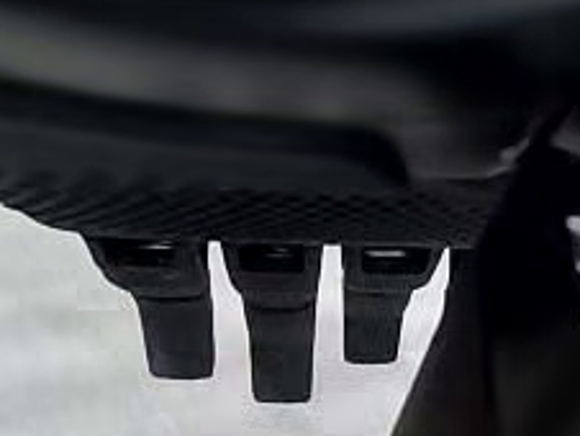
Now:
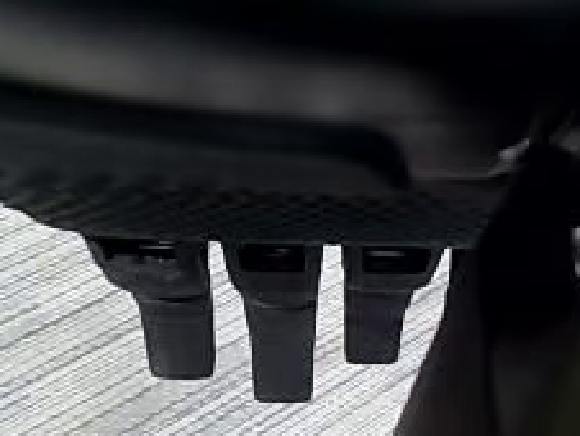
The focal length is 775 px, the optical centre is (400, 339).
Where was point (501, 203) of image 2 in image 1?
on the gripper
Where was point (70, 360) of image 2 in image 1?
hidden
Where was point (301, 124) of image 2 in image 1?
on the gripper
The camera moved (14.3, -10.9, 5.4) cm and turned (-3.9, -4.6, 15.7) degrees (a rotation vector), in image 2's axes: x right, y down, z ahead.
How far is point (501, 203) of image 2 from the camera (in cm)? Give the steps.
In image 1: it moves with the camera, so can't triangulate
Depth ≈ 7.9 cm
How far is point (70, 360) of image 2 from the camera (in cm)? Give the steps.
In image 1: hidden, so can't triangulate
Depth ≈ 60.6 cm
